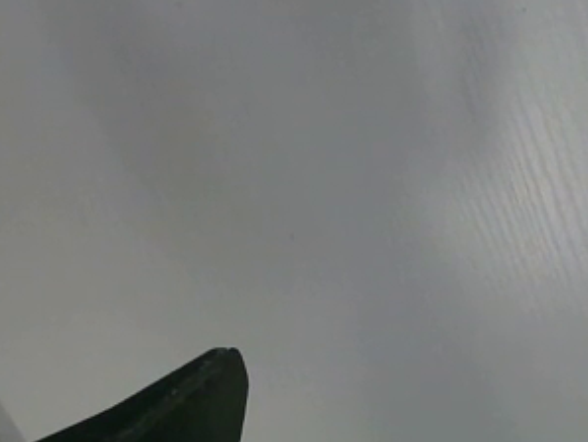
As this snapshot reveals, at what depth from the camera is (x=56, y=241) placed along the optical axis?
0.979 feet

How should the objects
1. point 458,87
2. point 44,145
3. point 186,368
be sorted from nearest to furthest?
point 186,368 < point 458,87 < point 44,145

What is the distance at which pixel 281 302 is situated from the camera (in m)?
0.29

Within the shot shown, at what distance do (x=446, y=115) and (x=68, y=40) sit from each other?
0.13 metres

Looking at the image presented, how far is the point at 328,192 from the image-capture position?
279mm

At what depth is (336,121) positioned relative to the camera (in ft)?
0.89

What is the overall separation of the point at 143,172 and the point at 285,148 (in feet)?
0.17

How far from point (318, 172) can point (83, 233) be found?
0.09 metres

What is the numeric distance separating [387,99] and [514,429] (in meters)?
0.14

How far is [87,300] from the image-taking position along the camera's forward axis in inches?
11.98

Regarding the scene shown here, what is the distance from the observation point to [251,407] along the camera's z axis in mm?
310

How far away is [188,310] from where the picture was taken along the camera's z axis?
0.986ft

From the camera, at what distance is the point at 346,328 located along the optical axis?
29.5 centimetres

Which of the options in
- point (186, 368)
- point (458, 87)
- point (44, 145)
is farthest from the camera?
point (44, 145)

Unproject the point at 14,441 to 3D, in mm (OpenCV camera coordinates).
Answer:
(-112, 90, 332)

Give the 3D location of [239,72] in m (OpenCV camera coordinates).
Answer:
(-0.017, -0.050, 0.271)

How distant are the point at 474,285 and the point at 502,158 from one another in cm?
4.9

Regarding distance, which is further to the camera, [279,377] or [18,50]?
[279,377]

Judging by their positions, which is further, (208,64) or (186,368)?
(208,64)

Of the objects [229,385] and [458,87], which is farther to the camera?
[458,87]

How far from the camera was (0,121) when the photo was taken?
0.29m

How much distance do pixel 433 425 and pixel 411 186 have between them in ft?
0.33

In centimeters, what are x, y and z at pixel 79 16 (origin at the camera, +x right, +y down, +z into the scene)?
(-6.9, -6.6, 27.2)
